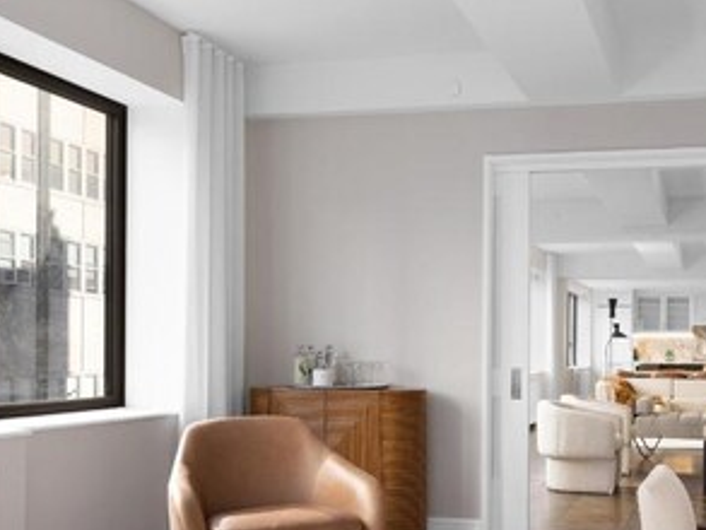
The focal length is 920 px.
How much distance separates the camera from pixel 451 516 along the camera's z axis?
209 inches

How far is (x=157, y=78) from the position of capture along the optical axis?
5109 millimetres

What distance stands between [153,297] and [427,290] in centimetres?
153

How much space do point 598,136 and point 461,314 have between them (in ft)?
4.26

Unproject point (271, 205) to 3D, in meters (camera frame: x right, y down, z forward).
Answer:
(-0.48, -0.35, 5.93)

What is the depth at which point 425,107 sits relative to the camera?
18.1 ft

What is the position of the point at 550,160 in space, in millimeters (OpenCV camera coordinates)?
(1151, -612, 5314)

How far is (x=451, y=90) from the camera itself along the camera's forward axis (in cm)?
540

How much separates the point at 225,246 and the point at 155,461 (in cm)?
126

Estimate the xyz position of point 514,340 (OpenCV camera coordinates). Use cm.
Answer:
(96, 45, 541)

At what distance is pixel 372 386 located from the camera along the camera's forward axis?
5.39 meters

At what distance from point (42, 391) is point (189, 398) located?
71cm

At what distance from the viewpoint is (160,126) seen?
5.36m

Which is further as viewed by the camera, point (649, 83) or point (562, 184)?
point (562, 184)

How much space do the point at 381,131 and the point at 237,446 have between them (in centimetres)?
226

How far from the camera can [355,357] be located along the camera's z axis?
18.4ft

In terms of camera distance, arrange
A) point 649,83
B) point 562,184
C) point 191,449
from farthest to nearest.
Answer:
point 562,184, point 649,83, point 191,449

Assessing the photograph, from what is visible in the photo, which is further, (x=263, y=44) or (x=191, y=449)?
(x=263, y=44)

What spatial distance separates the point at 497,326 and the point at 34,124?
2.63 m

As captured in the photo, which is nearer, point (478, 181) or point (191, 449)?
point (191, 449)

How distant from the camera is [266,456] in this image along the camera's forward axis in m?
4.32

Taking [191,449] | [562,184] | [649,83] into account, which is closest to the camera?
[191,449]

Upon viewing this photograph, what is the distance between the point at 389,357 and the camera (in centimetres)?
554
